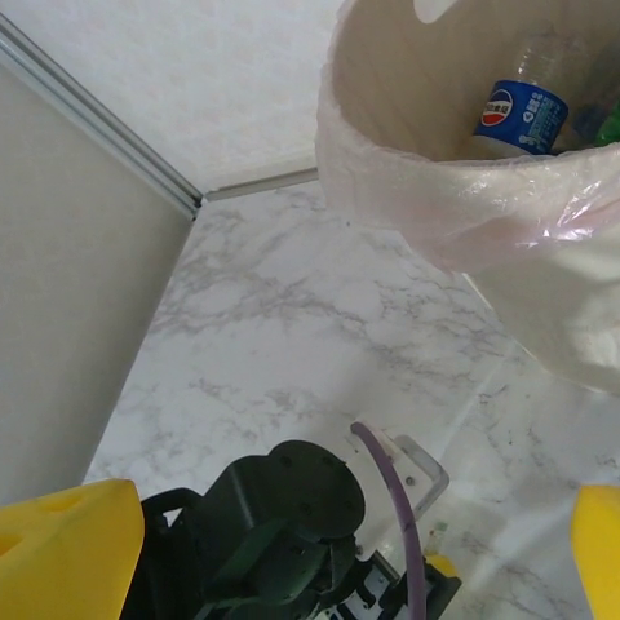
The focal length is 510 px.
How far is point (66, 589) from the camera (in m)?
0.071
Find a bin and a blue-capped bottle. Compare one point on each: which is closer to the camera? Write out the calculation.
Bin: pixel (616, 261), depth ≈ 22.6 cm
Blue-capped bottle: pixel (525, 115), depth ≈ 35.1 cm
Comparison: 22.6 < 35.1
Closer to the camera: bin
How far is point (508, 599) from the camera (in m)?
0.382
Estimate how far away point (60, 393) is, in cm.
74.5
